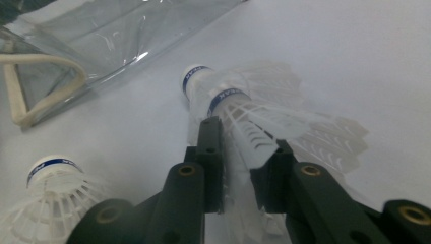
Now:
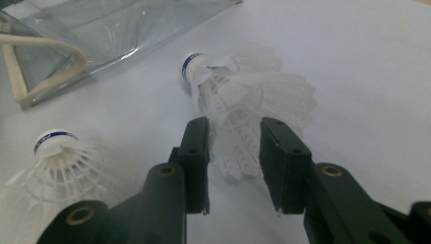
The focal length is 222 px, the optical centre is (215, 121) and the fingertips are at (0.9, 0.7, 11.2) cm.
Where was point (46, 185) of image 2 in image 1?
[40, 223]
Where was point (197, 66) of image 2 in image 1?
[200, 82]
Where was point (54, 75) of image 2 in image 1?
[53, 92]
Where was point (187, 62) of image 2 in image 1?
[189, 76]
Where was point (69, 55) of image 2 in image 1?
[68, 69]
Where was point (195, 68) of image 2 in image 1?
[198, 84]
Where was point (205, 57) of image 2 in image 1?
[210, 71]
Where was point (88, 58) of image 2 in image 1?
[88, 72]
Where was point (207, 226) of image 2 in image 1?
out of view
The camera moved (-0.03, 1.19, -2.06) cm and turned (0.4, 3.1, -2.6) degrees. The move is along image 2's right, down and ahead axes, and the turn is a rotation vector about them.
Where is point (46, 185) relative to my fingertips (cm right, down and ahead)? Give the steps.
In image 1: (40, 223)
Lens distortion: small
With the camera's turn undone = (40, 223) rotated by (-0.4, -3.1, 2.6) degrees = (14, 221)
Disparity in y = 221 − 185 = 36 px
Pixels from centre = 221 − 121 = 100 px
Depth = (focal length × move down − pixels from centre × move ahead) / disparity = (222 × 1.19 − 100 × (-2.06)) / 36 = (264.18 − (-206)) / 36 = 470.18 / 36 = 13.1 cm
Right of the camera = (x − centre x) × depth / focal length = (46 − 215) × 13.1 / 222 = -10.0 cm
Down from the camera = (y − centre y) × depth / focal length = (185 − 121) × 13.1 / 222 = 3.8 cm
Offset = (right, down, depth) − fingertips = (-10.0, 3.8, 13.1) − (0.9, 0.7, 11.2) = (-10.9, 3.1, 1.9) cm
Would the fingertips close on that exact spot? no
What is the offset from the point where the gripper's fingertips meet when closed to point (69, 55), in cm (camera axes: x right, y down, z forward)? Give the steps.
In image 1: (68, 69)
Lens distortion: small
With the camera's turn undone = (68, 69) rotated by (-0.4, -3.1, 2.6) degrees = (53, 62)
Disparity in x = 53 − 69 = -16 px
Pixels from centre = 53 − 215 = -162 px
Depth = (focal length × move right − pixels from centre × move ahead) / disparity = (222 × (-0.03) − (-162) × (-2.06)) / (-16) = (-6.66 − 333.72) / (-16) = -340.38 / (-16) = 21.3 cm
Right of the camera = (x − centre x) × depth / focal length = (69 − 215) × 21.3 / 222 = -14.0 cm
Down from the camera = (y − centre y) × depth / focal length = (55 − 121) × 21.3 / 222 = -6.3 cm
Offset = (right, down, depth) − fingertips = (-14.0, -6.3, 21.3) − (0.9, 0.7, 11.2) = (-14.9, -7.0, 10.1) cm
Would the fingertips close on that exact spot? no
